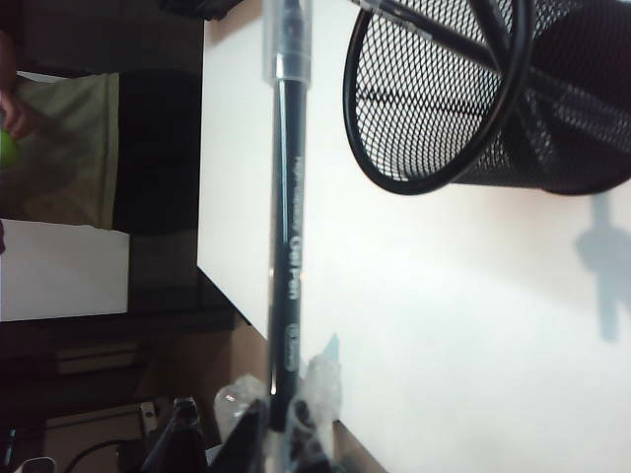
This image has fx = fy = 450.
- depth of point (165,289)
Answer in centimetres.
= 217.5
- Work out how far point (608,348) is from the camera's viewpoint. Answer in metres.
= 0.196
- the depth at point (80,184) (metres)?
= 1.064
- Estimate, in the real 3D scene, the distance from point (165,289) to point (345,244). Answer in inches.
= 77.5
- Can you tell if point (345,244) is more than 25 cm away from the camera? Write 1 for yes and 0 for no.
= 1
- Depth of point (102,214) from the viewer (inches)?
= 43.5
